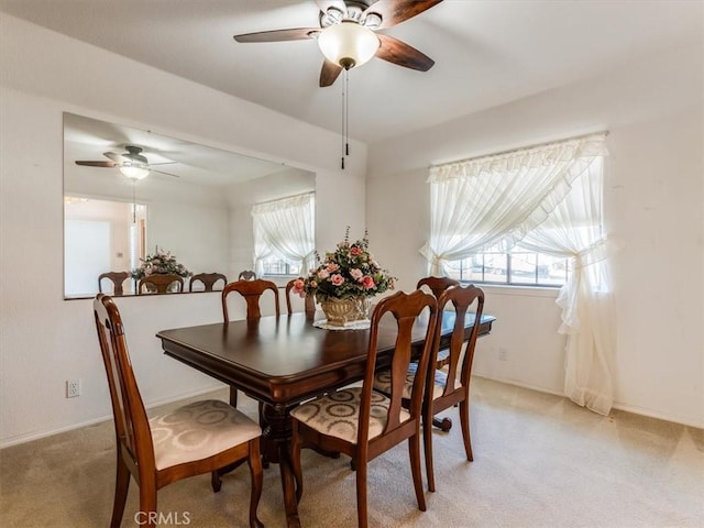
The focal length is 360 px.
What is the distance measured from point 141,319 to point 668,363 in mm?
3972

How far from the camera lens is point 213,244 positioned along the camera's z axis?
3330 millimetres

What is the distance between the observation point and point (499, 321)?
3496 millimetres

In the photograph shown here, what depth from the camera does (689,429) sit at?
248 centimetres

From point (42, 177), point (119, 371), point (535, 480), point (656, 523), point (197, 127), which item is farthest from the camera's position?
point (197, 127)

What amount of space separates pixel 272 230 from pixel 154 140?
132 centimetres

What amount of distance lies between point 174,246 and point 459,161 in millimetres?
2867

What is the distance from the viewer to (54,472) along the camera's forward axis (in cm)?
198

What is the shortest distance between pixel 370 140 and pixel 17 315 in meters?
3.68

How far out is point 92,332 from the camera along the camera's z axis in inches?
102

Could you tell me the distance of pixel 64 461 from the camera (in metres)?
2.09

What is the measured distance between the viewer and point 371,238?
183 inches

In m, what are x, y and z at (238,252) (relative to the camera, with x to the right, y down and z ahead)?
(-1.10, -0.11, 3.51)

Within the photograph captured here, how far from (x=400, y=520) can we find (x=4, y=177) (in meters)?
2.97

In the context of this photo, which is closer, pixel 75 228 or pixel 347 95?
pixel 75 228

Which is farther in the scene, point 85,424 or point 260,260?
point 260,260

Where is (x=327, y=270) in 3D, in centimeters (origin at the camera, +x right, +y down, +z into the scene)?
(-14, 3, 209)

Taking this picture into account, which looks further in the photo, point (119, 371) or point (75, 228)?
point (75, 228)

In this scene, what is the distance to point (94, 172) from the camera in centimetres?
262

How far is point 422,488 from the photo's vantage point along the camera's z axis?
1.75 meters

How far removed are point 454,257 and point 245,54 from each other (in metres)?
2.62

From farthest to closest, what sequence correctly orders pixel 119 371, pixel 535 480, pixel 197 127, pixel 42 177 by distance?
1. pixel 197 127
2. pixel 42 177
3. pixel 535 480
4. pixel 119 371

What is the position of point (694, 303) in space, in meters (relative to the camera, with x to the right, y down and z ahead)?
(2.39, 0.27, 2.53)
